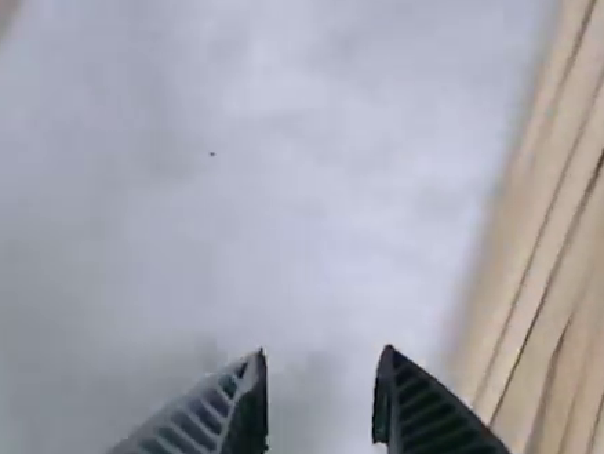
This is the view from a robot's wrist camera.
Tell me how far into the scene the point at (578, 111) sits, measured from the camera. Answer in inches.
5.3 in
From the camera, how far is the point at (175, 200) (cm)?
14.9 cm
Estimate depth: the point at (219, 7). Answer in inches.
5.5 in
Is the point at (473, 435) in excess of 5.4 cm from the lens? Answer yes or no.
Yes
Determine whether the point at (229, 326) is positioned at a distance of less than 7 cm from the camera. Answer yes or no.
No
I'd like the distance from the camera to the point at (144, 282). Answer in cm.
15.4 cm
